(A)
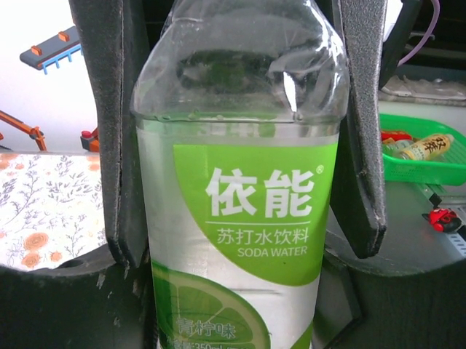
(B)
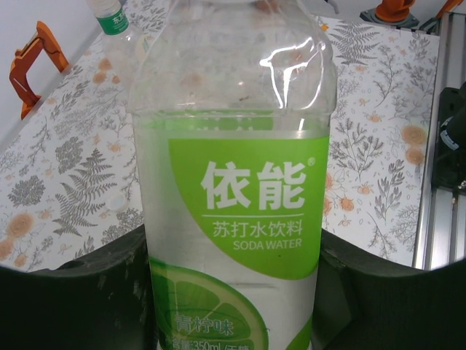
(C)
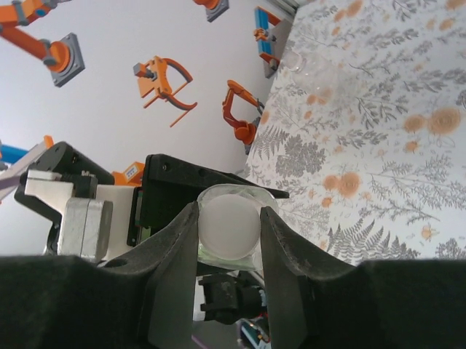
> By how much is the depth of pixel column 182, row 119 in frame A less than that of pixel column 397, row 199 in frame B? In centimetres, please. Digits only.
36.1
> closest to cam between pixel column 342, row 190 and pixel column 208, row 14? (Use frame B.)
pixel column 208, row 14
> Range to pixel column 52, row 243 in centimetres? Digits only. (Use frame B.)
44.0
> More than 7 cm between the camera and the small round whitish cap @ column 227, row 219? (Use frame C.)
Yes
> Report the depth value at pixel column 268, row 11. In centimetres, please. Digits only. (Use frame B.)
7.0
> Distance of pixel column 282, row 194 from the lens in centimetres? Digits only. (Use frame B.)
7.0
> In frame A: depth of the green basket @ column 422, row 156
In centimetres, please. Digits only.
79.1
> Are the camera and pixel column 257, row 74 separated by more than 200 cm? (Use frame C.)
No
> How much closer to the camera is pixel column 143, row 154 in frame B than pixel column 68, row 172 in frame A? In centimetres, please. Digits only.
59.4
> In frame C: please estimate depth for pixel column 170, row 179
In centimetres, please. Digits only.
23.5
